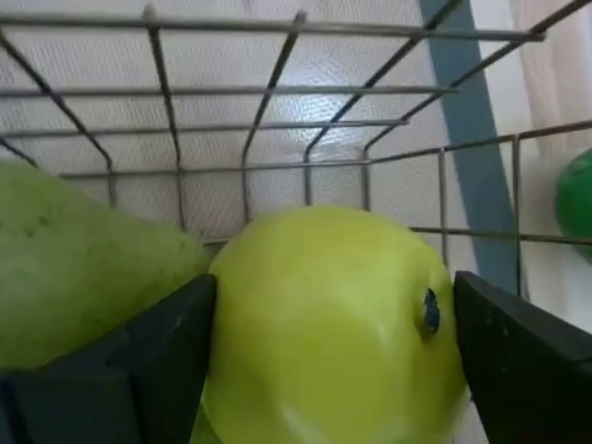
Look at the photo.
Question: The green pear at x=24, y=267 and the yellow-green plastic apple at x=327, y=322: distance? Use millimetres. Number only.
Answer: 65

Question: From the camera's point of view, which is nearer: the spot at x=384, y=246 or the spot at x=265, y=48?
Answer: spot at x=384, y=246

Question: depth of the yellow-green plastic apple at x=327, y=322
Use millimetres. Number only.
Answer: 83

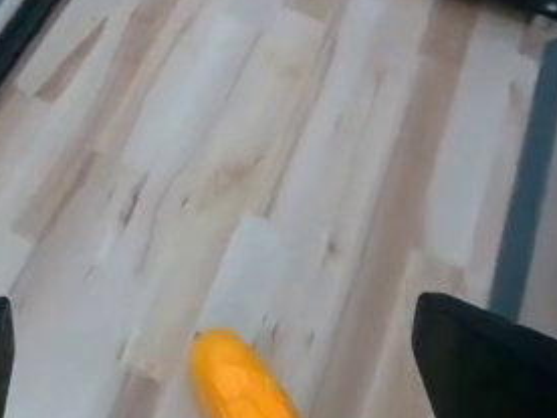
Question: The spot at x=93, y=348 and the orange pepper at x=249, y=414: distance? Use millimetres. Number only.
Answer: 122

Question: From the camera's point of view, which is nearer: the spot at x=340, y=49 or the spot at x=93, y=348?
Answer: spot at x=93, y=348

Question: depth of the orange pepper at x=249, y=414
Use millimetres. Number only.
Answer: 407

